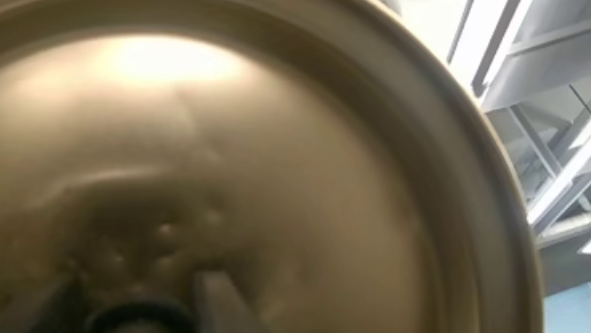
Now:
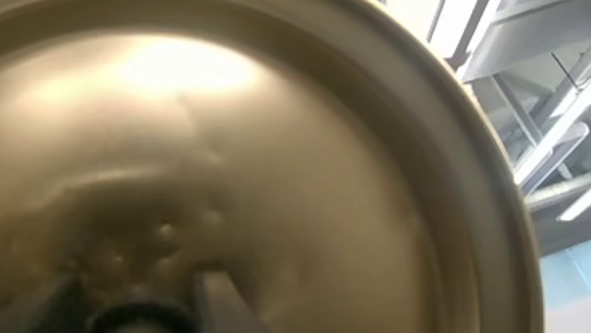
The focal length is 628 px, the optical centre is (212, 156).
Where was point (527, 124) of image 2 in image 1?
[546, 155]
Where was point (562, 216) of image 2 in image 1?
[584, 249]
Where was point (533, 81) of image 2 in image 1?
[552, 112]
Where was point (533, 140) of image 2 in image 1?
[552, 172]
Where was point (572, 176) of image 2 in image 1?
out of view
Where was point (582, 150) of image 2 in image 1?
out of view
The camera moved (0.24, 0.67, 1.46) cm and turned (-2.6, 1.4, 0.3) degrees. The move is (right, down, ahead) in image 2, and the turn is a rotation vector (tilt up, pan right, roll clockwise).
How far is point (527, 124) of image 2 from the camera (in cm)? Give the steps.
Same point in image 1: (546, 155)
Lens distortion: small
With the camera's turn undone = (546, 155) rotated by (2.6, -1.4, -0.3) degrees = (527, 125)
Parallax in y = 125 − 124 = 1 px, too small to triangulate
Depth by eye ≈ 440.9 cm
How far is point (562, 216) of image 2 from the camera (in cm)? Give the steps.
Same point in image 1: (584, 249)
Lens distortion: small
With the camera's turn undone = (584, 249) rotated by (2.6, -1.4, -0.3) degrees = (562, 217)
Parallax in y = 217 − 216 = 1 px, too small to triangulate
Depth by eye ≈ 577.5 cm
